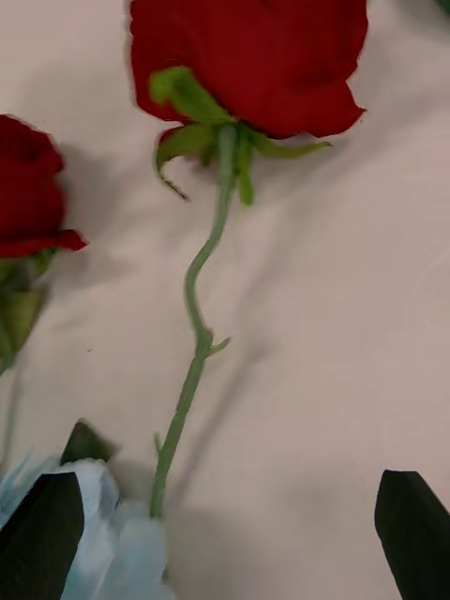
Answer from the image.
(1) Please tell me the depth of the spot at pixel <63, 34> as seen from the camera. Round it. Say it as you would aloud.
Solution: Eight inches.
(2) Distance of the spot at pixel <277, 449> from the lens? Round it. Say it as you would aloud.
Solution: Seven inches.
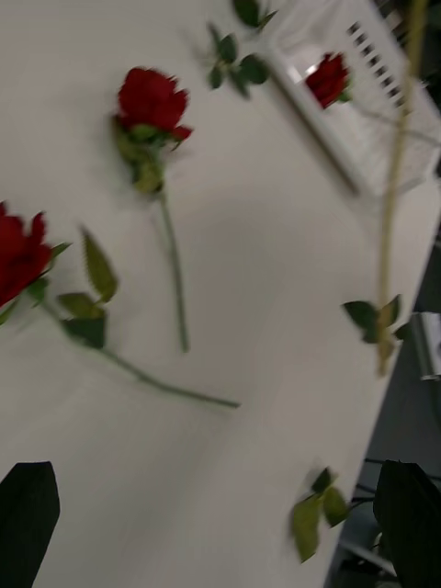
(3) Please tell me the depth of the spot at pixel <364, 380> as seen from the camera. Round it. Say it as you would aloud.
Solution: Twenty-two inches.
(4) Distance of the spot at pixel <408, 476> from the lens? Round it. Say it as you would aloud.
Solution: Four inches.
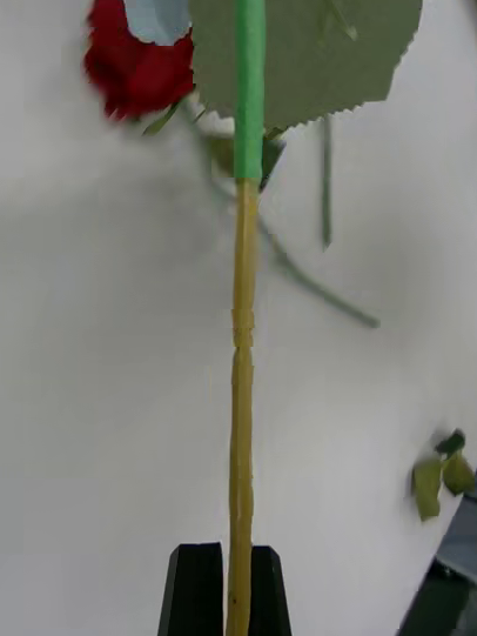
(5) Please tell me the depth of the spot at pixel <327, 380> as seen from the camera. Round it. Say it as you would aloud.
Solution: Fifteen inches.
(6) Distance of the spot at pixel <404, 392> from the lens? Round it. Say it as you would aloud.
Solution: Seventeen inches.
